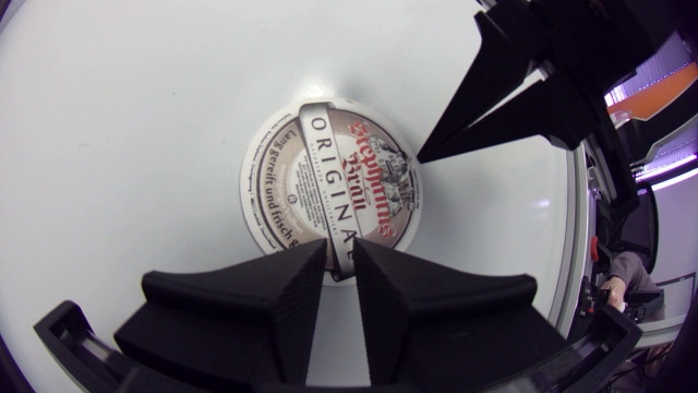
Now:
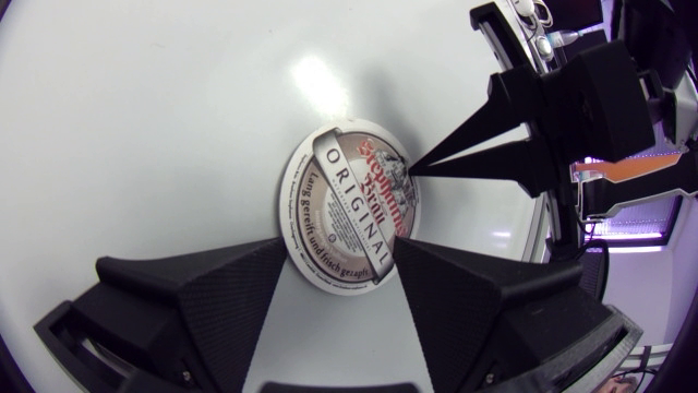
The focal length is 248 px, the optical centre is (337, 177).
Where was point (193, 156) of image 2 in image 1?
[131, 240]
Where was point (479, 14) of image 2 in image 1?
out of view
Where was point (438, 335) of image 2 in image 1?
on the gripper
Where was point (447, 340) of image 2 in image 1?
on the gripper
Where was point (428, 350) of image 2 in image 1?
on the gripper
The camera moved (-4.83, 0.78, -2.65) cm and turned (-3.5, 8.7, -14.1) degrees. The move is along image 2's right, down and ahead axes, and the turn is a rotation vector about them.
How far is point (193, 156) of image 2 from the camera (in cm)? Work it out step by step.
In image 1: (131, 240)
Lens distortion: too large to triangulate
Depth by eye ≈ 9.4 cm
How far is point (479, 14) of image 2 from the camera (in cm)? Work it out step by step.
In image 1: out of view, so can't triangulate
Depth by eye ≈ 10.7 cm
